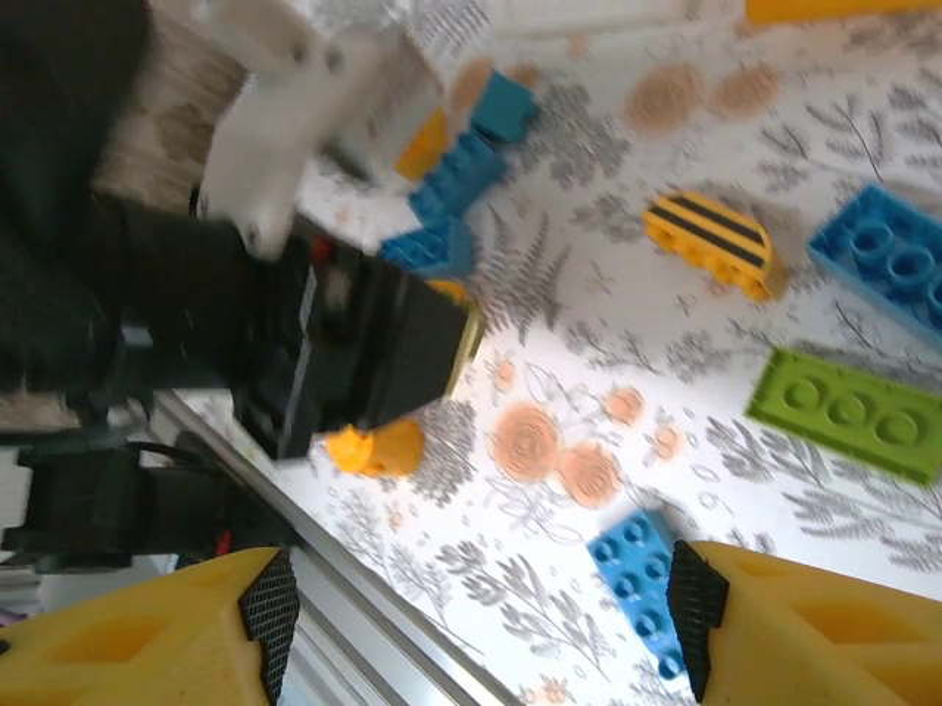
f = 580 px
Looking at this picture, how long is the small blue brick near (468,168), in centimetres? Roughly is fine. 6
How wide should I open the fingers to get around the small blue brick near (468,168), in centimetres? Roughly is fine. 3
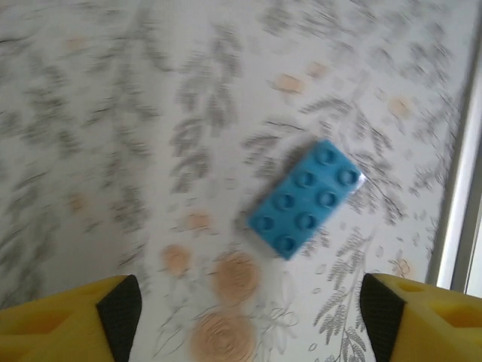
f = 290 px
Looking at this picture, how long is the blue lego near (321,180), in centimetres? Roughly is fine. 6
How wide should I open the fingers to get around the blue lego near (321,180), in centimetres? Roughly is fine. 3
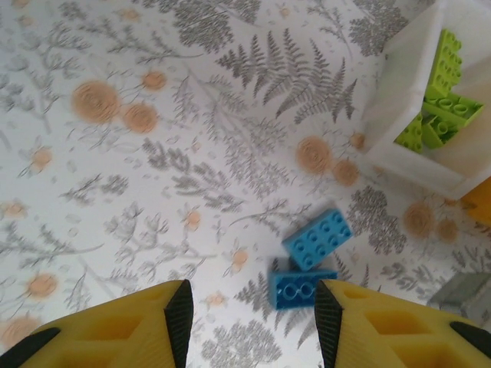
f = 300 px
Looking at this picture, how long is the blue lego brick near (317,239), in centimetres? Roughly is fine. 7
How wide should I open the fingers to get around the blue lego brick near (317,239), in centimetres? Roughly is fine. 3
